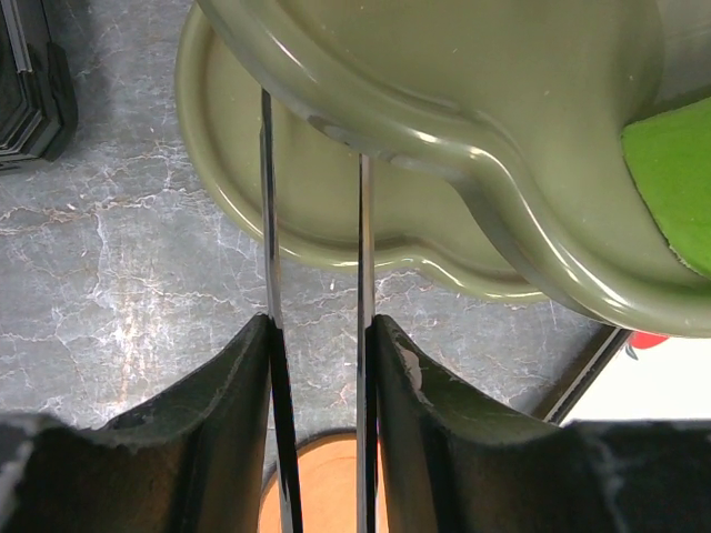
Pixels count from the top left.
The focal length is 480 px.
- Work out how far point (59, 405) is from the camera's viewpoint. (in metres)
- It's roughly 0.216 m from the lens.
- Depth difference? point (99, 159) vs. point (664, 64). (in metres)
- Close to 0.089 m.
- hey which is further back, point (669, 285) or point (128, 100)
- Point (128, 100), by depth.
